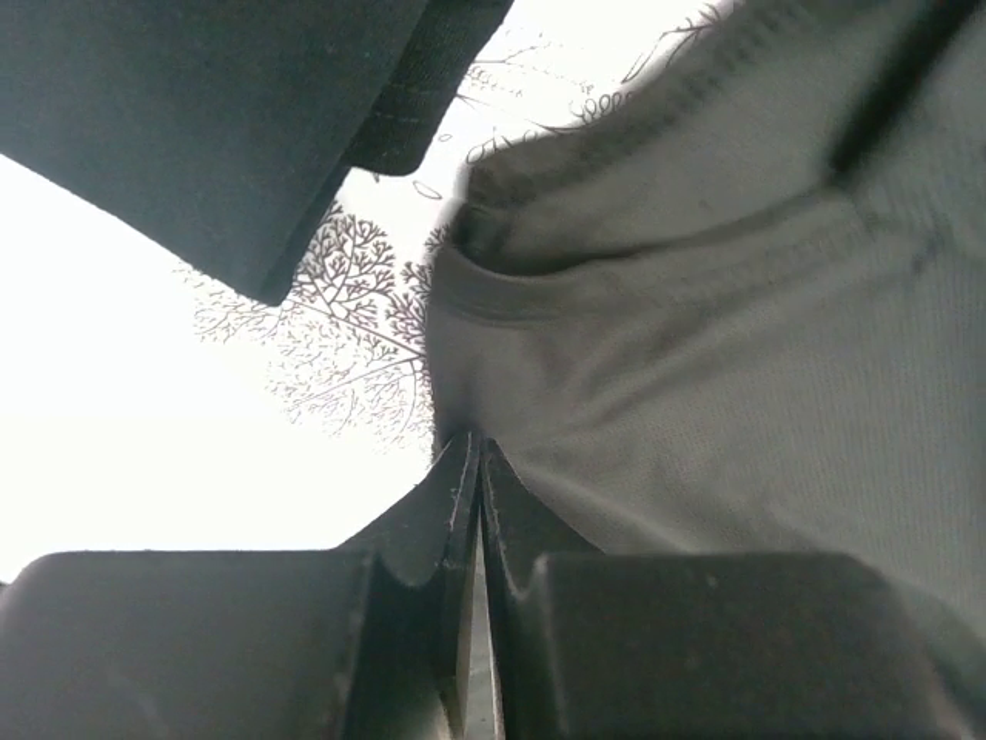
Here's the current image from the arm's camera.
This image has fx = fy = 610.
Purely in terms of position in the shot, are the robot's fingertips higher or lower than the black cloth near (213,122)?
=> Lower.
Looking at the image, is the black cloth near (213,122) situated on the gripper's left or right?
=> Left.
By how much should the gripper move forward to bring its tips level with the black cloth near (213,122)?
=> Roughly 1.8 centimetres.
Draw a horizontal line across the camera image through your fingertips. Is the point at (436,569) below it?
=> Yes.
